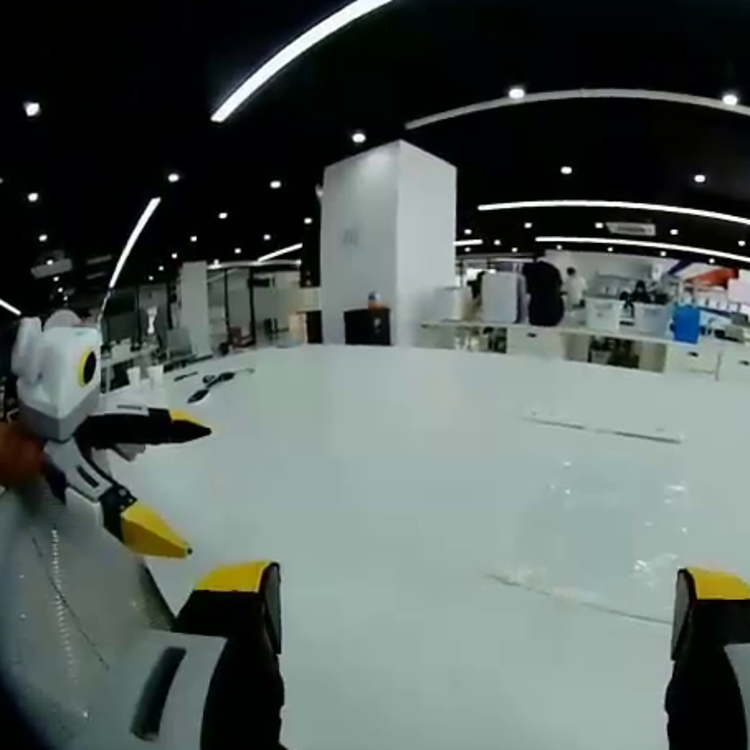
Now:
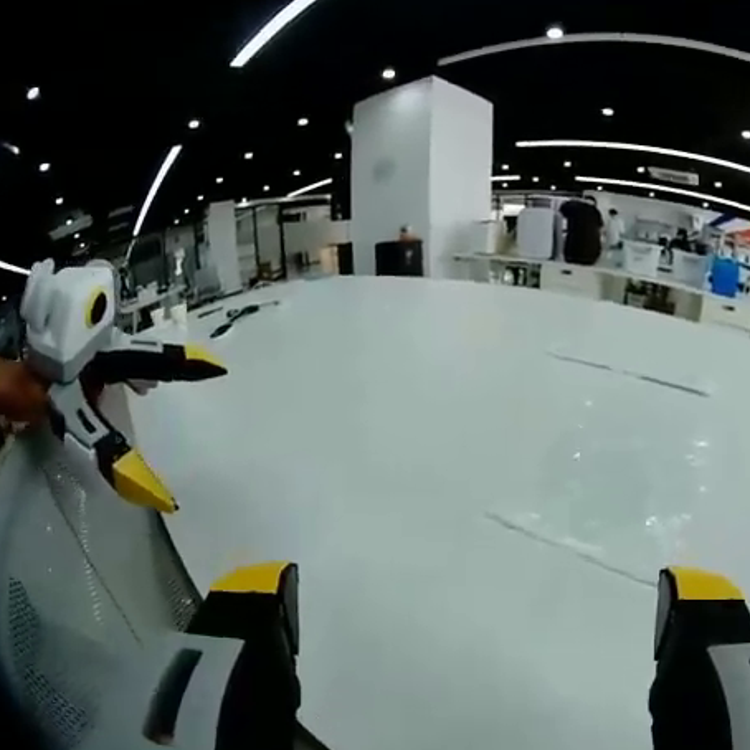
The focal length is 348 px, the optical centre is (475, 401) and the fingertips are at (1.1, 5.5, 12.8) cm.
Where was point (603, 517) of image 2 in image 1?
[590, 566]
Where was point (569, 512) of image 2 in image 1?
[556, 564]
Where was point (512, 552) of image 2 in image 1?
[511, 605]
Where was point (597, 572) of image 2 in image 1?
[594, 615]
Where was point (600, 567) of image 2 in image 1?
[595, 610]
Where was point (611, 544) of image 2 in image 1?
[602, 588]
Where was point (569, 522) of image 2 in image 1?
[558, 573]
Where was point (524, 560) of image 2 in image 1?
[523, 612]
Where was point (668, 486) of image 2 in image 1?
[651, 530]
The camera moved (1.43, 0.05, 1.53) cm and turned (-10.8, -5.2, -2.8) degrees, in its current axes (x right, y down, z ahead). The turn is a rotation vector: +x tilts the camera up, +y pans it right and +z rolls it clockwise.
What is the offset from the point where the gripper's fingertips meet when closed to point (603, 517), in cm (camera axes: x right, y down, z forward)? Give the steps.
Match in image 1: (590, 566)
Lens distortion: too large to triangulate
Depth ~ 25.6 cm
Right of the camera ~ 10.3 cm
Down from the camera ~ 9.4 cm
Offset = (right, down, depth) - fingertips = (10.3, 9.4, 25.6) - (1.1, 5.5, 12.8) = (9.2, 3.9, 12.8) cm
Between the fingers? no
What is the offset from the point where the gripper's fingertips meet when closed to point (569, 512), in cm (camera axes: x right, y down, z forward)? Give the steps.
Match in image 1: (556, 564)
Lens distortion: too large to triangulate
Depth ~ 26.2 cm
Right of the camera ~ 7.5 cm
Down from the camera ~ 8.9 cm
Offset = (right, down, depth) - fingertips = (7.5, 8.9, 26.2) - (1.1, 5.5, 12.8) = (6.4, 3.4, 13.4) cm
Between the fingers? no
